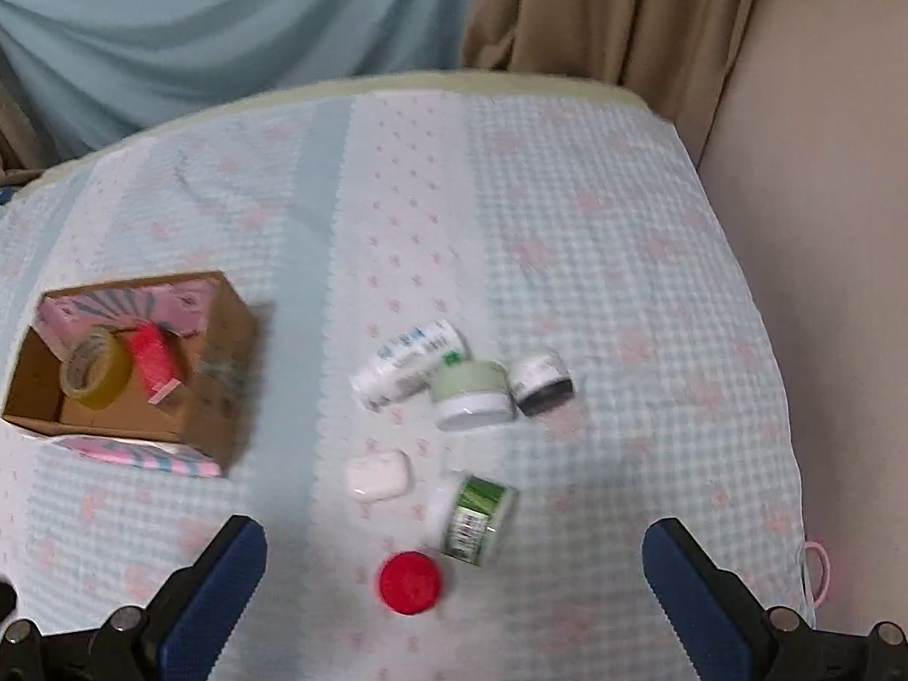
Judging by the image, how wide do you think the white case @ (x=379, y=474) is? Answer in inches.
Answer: I'd estimate 2.2 inches.
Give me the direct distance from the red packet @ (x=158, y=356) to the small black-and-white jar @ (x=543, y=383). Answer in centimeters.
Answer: Straight line: 38.0 centimeters.
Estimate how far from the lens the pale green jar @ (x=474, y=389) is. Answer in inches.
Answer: It's 14.3 inches away.
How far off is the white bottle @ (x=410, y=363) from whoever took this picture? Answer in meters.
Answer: 0.389 meters.
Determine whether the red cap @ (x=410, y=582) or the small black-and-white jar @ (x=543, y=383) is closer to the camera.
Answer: The red cap sits closer.
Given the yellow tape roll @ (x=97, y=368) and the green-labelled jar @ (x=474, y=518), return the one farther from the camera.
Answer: The yellow tape roll is further.
